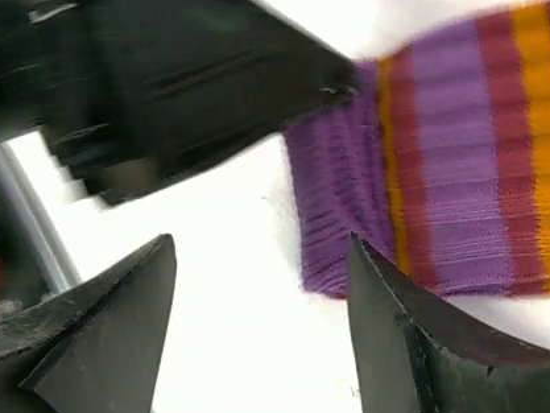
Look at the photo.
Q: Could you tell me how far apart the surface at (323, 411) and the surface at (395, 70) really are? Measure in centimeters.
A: 13.2
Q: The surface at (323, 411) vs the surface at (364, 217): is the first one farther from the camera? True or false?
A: True
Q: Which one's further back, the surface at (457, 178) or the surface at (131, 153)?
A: surface at (457, 178)
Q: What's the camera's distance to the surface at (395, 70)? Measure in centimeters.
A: 17.3
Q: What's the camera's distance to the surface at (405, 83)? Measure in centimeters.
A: 16.9
